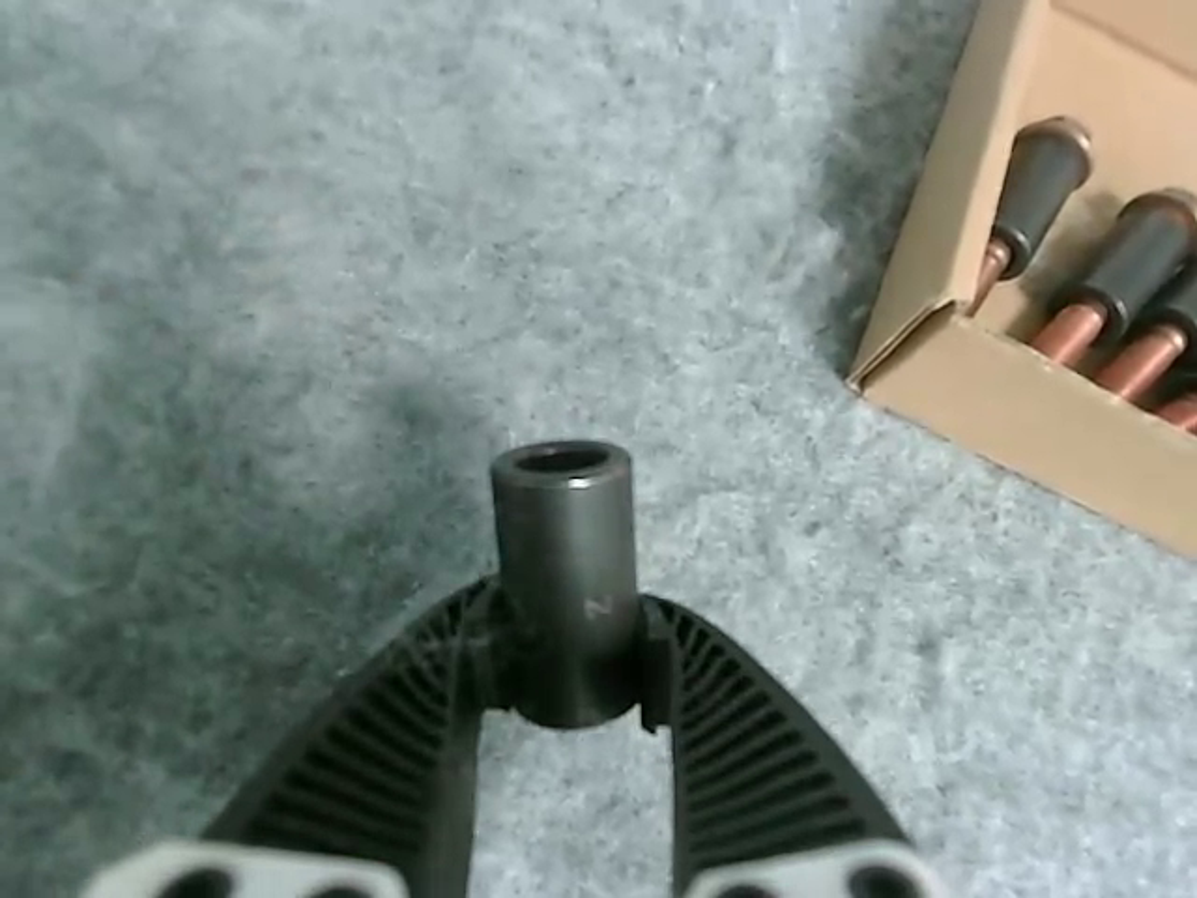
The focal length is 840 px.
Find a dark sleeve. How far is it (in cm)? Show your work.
Pixel: (563, 571)
Opposite edges: (559, 442), (581, 726)
Span in pixels = √((581 - 559)² + (726 - 442)²) = 285 px
Actual span ≈ 3.7 cm
Depth = focal length · actual span / span in pixels = 840 · 3.7 / 285 = 10.9 cm
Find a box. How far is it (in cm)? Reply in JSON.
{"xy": [1048, 401], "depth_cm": 16.4}
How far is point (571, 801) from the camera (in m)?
0.147
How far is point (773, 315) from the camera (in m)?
0.190
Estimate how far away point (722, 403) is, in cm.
18.0
